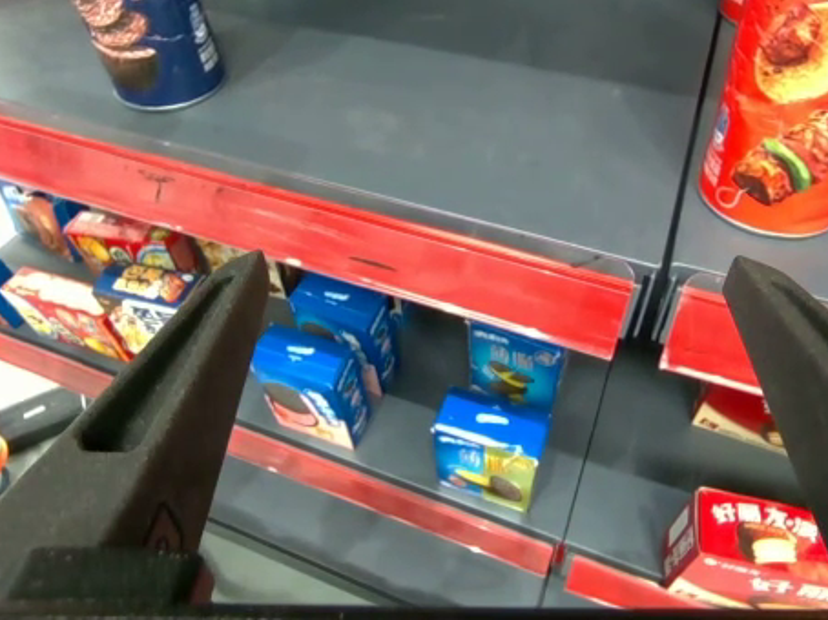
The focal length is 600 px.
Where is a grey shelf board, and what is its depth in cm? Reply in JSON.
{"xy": [458, 97], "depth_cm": 36.3}
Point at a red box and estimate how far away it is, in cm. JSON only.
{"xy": [746, 558], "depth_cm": 46.7}
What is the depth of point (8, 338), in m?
0.752
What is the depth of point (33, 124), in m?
0.354
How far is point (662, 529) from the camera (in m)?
0.580
